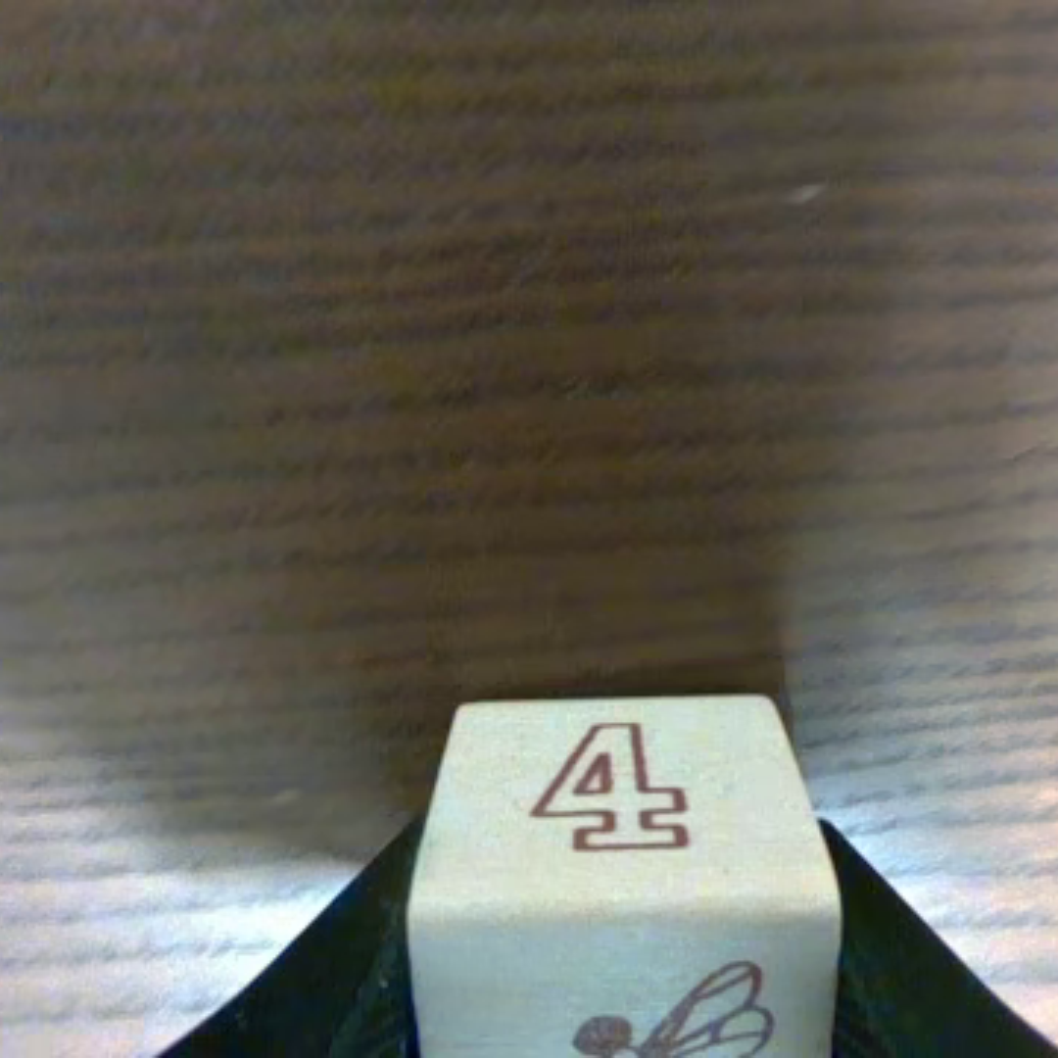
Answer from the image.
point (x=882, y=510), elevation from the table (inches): 0.0
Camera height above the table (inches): 3.3
